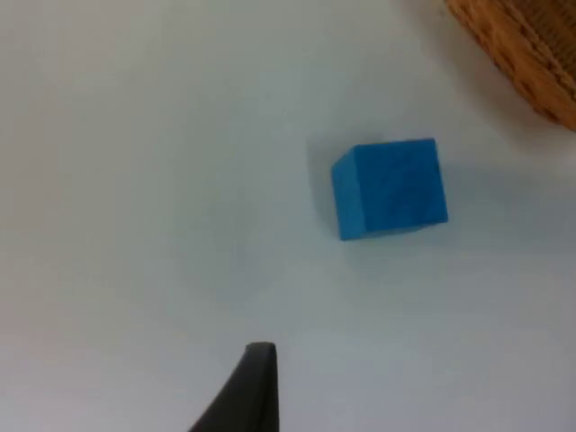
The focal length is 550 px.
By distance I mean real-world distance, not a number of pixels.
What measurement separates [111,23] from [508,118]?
0.881ft

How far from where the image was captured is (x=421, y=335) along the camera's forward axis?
34.9cm

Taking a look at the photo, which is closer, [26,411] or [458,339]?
[26,411]

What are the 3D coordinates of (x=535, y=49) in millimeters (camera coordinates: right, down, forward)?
(142, -103, 325)

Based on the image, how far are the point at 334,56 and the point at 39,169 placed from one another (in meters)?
0.197

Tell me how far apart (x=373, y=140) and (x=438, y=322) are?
0.125 m

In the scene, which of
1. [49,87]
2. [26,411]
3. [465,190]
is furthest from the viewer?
[465,190]

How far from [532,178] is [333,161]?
13.9cm

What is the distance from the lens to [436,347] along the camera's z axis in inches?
13.78

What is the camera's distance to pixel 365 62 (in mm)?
371

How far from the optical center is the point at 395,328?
13.65 inches

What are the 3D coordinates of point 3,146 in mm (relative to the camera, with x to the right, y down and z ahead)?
(-166, -46, 321)

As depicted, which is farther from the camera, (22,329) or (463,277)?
(463,277)

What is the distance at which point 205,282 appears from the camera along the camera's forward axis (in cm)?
32.9

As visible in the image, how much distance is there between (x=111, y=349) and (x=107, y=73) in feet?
0.542

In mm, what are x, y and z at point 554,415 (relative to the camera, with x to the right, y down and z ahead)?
(169, 122, 358)

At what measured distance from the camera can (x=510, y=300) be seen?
363 mm

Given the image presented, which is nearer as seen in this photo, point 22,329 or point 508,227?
point 22,329

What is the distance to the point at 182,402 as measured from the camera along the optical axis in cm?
31.7

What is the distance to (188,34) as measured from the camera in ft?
1.157

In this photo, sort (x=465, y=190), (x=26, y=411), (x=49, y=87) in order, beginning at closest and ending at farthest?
(x=26, y=411) < (x=49, y=87) < (x=465, y=190)

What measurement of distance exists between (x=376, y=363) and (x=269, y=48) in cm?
21.2

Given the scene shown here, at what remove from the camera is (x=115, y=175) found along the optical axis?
330 millimetres
